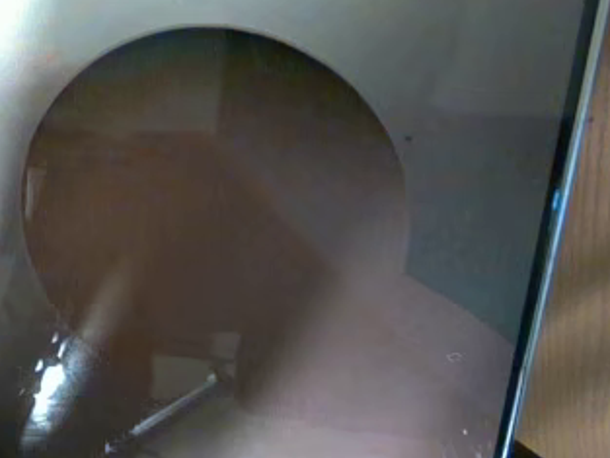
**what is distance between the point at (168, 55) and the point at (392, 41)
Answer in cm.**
2.4 cm

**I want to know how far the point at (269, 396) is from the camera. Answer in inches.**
3.3 in

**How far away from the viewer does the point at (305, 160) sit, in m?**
0.072 m

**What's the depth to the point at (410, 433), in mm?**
87 mm

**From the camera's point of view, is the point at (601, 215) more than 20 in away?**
no

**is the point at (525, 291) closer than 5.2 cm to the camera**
no

